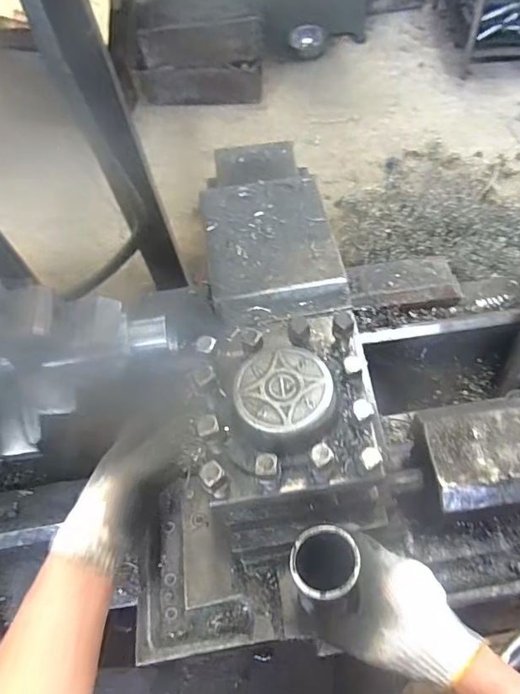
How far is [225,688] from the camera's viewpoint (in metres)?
1.157

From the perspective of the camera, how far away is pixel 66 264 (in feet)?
7.883

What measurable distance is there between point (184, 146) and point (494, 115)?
142.6 centimetres

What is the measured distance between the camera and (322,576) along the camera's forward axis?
1.181ft

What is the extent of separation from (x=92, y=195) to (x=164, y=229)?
1403 mm

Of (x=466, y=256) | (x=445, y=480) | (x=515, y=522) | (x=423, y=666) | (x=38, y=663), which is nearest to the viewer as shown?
(x=423, y=666)

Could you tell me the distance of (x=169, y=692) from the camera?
1149 mm

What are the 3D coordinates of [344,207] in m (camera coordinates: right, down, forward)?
(0.357, -0.540, 1.981)

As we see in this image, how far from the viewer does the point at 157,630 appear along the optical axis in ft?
1.629

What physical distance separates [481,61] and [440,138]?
0.501 metres

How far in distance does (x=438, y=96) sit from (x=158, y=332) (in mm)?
2317

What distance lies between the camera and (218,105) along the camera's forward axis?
97.33 inches

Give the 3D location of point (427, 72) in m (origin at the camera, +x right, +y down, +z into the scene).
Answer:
(0.836, -1.305, 2.425)

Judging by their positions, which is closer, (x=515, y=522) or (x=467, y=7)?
(x=515, y=522)

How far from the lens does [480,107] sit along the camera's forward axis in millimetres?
2249

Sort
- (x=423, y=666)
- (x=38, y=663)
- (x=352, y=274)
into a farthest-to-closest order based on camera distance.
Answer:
1. (x=352, y=274)
2. (x=38, y=663)
3. (x=423, y=666)

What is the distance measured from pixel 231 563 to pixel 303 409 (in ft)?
0.804

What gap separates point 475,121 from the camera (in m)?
2.215

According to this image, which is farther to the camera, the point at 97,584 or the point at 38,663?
the point at 97,584

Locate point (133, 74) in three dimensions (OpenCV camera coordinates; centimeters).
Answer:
(-52.8, -119.0, 246.5)

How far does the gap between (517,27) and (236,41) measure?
127.2cm

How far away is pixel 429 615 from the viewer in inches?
13.59

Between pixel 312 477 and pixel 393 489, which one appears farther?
pixel 393 489
